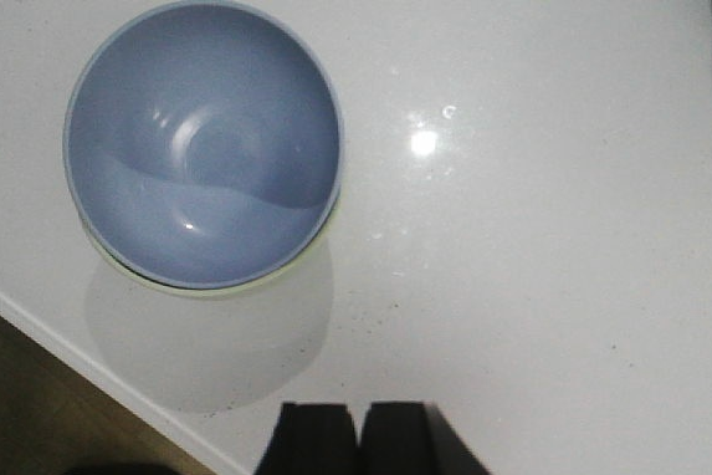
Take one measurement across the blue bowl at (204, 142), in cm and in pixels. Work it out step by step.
Actual size: about 13.2 cm
Edge pixels: (63, 146), (339, 146)
Size in the image = 339 - 63 = 276 px
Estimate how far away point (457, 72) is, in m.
0.395
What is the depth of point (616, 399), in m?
0.325
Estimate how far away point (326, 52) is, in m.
0.402
